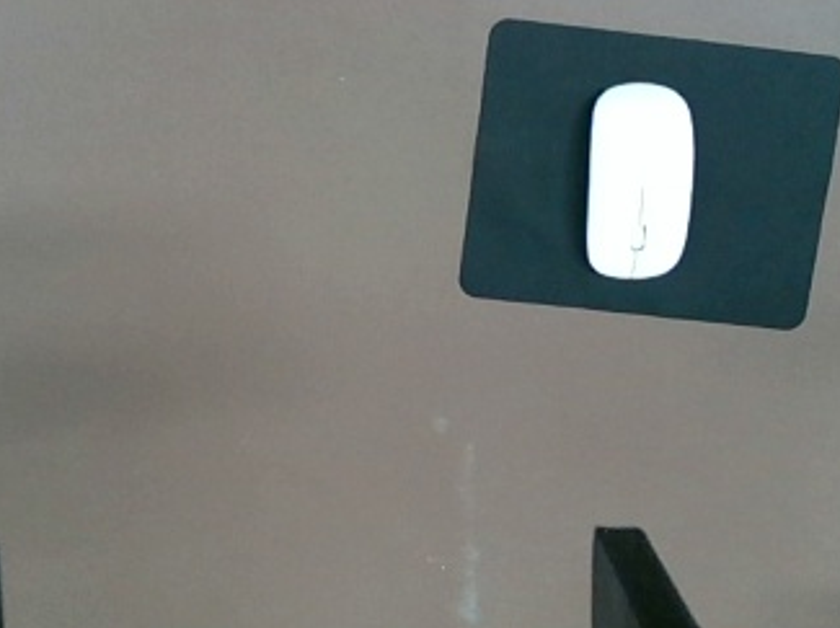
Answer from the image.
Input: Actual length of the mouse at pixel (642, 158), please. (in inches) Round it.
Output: 4 in
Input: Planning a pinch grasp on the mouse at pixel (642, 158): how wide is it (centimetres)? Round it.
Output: 6 cm
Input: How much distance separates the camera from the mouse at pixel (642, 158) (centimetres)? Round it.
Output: 57 cm
